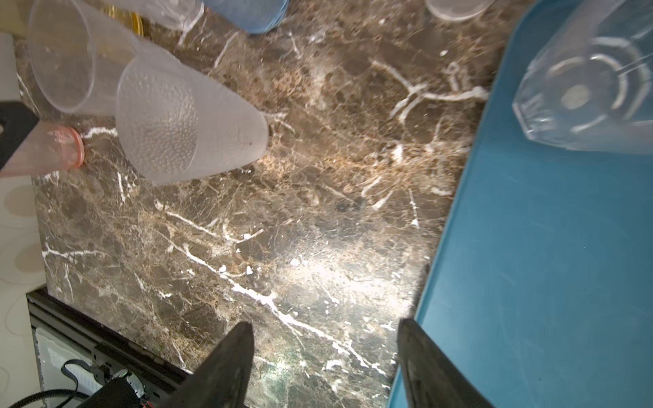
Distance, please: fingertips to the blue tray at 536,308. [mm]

187 millimeters

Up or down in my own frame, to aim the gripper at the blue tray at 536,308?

down

